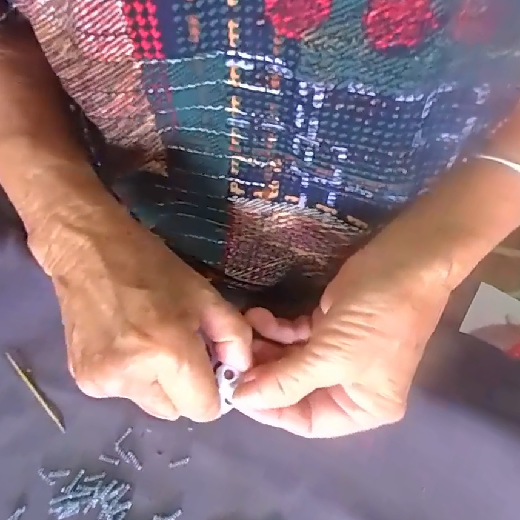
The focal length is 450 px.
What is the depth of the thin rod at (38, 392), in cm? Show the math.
Endpoints: (7, 351), (65, 431)
Actual span ≈ 5.9 cm
Apparent span = √((65 − 7)² + (431 − 351)²) = 99 px
Distance from the camera = focal length × actual span / apparent span = 450 × 5.9 / 99 = 26.8 cm
